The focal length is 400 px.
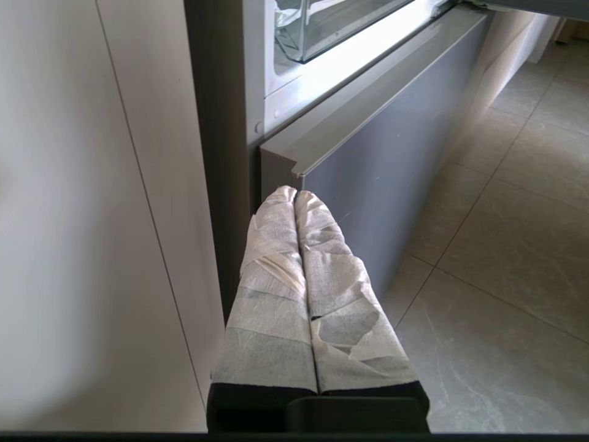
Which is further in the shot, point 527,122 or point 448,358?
point 527,122

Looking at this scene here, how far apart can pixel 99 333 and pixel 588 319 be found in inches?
52.83

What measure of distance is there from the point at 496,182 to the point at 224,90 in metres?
1.545

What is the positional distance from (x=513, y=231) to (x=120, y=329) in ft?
4.664

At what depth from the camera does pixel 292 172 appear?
35.7 cm

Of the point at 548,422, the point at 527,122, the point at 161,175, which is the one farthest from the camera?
the point at 527,122

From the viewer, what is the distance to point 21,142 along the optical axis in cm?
21.8

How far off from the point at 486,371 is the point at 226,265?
0.887 metres

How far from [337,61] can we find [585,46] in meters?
2.786

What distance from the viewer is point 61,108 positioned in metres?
0.230

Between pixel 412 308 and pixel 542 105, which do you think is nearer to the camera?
pixel 412 308

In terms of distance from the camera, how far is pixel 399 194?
0.713 metres

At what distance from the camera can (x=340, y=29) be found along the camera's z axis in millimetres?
447

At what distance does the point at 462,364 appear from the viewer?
1100 millimetres

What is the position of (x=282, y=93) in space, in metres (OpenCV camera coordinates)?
(-0.014, -0.123, 0.394)

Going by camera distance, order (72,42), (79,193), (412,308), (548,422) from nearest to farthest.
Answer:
(72,42) → (79,193) → (548,422) → (412,308)

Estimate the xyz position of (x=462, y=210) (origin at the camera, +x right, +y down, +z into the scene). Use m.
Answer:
(0.598, -0.038, 1.526)

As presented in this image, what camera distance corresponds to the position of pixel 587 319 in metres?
1.220

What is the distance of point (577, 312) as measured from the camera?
1.235 meters

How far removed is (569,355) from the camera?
3.734 ft

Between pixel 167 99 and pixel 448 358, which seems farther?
pixel 448 358

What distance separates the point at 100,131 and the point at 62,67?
0.158 feet

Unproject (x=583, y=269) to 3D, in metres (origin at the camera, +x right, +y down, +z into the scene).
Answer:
(0.895, 0.153, 1.349)
